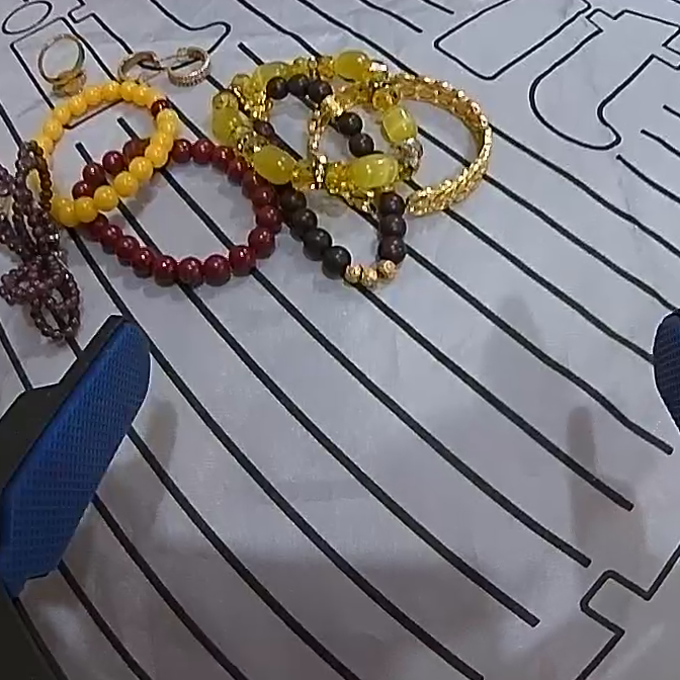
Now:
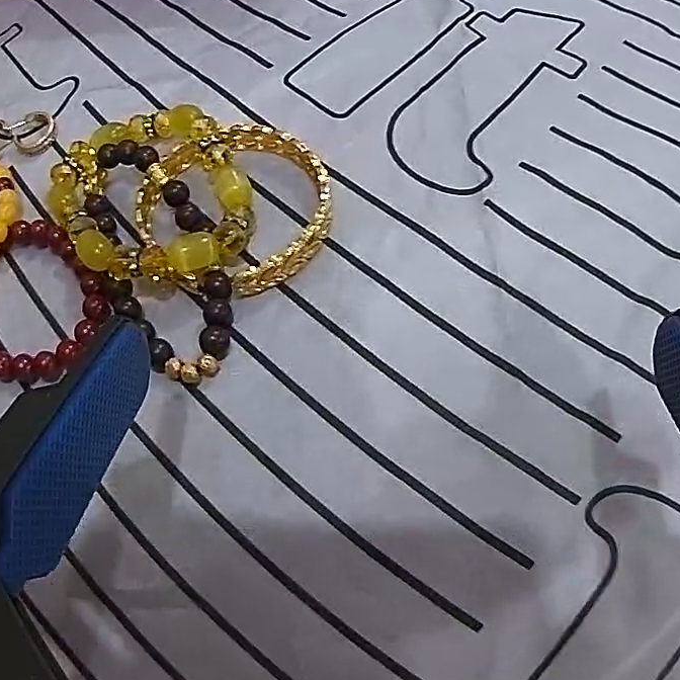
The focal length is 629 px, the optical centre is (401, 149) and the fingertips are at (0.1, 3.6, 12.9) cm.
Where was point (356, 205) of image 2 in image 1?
[508, 150]
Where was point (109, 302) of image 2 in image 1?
[284, 213]
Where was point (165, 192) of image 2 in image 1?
[338, 123]
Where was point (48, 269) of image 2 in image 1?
[210, 185]
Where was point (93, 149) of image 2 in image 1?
[260, 81]
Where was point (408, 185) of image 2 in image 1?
[552, 139]
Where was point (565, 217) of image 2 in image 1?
out of view
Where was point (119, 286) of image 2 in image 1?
[296, 199]
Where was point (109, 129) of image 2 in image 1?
[272, 66]
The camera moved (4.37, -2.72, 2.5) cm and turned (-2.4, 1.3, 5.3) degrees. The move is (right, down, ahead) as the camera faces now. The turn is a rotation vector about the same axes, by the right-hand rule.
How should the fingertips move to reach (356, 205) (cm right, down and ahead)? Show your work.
Same point in image 1: (508, 150)
Lens distortion: small
With the camera's turn undone = (508, 150) rotated by (2.4, -1.3, -5.3) degrees = (492, 115)
Disparity in x = 492 − 356 = 136 px
Pixels from centre = 492 − 401 = 91 px
Depth = (focal length × move right − pixels from centre × move ahead) ÷ disparity = (629 × 4.37 − 91 × 2.5) ÷ 136 = (2748.73 − 227.5) ÷ 136 = 2521.23 ÷ 136 = 18.5 cm
Right of the camera = (x − centre x) × depth ÷ focal length = (356 − 401) × 18.5 ÷ 629 = -1.3 cm
Down from the camera = (y − centre y) × depth ÷ focal length = (205 − 149) × 18.5 ÷ 629 = 1.6 cm
Offset = (right, down, depth) − fingertips = (-1.3, 1.6, 18.5) − (0.1, 3.6, 12.9) = (-1.4, -2.0, 5.6) cm
Between the fingers? no
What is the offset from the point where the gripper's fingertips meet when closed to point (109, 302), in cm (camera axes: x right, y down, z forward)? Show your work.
Same point in image 1: (284, 213)
Lens distortion: too large to triangulate
Depth ≈ 15.6 cm
Right of the camera ≈ -8.0 cm
Down from the camera ≈ 4.2 cm
Offset = (right, down, depth) − fingertips = (-8.0, 4.2, 15.6) − (0.1, 3.6, 12.9) = (-8.1, 0.6, 2.7) cm
Between the fingers? no
